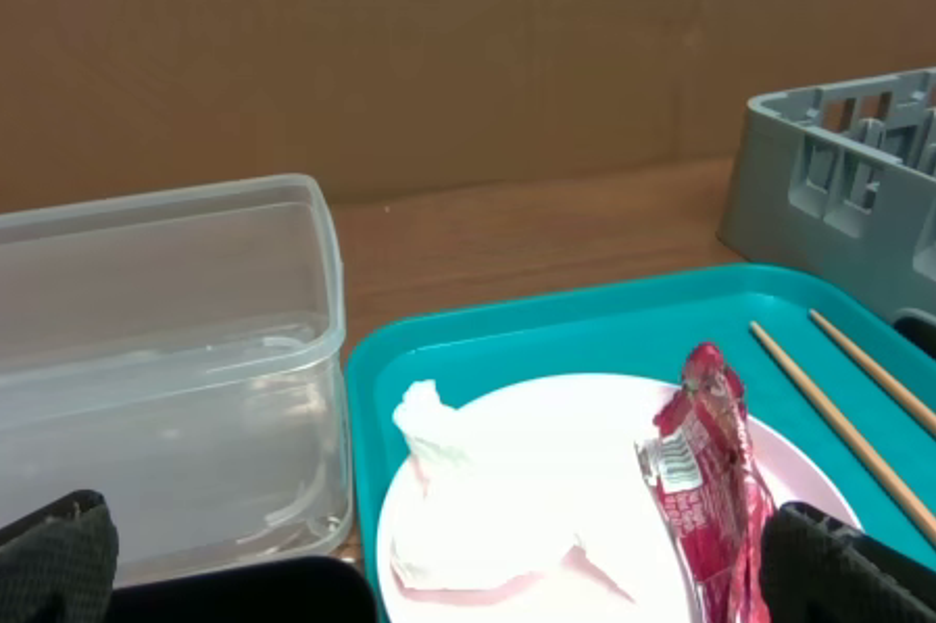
(1) In the end effector's frame, what is the left/right and up/down move toward the plate at <557, 617>, in cm? Roughly is fine.
Solution: 4 right / 15 down
(2) fingertips to the plate at <557, 617>, forward component along the tool axis only, in cm? Roughly is fine. Number only.
Solution: 10
